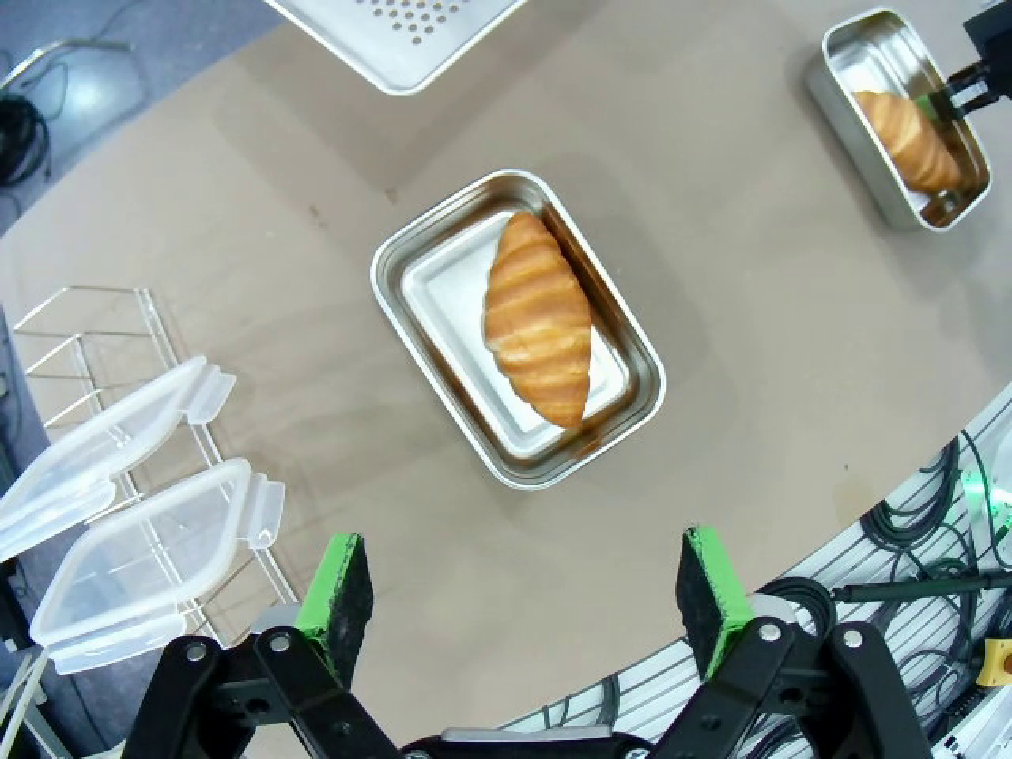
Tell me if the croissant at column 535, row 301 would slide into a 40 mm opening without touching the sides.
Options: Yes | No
No
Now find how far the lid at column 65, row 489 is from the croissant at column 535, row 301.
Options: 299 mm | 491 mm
299 mm
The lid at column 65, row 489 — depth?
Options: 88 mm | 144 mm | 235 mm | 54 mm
235 mm
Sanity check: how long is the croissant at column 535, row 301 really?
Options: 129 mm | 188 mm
129 mm
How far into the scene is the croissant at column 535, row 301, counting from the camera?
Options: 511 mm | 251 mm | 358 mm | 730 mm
358 mm
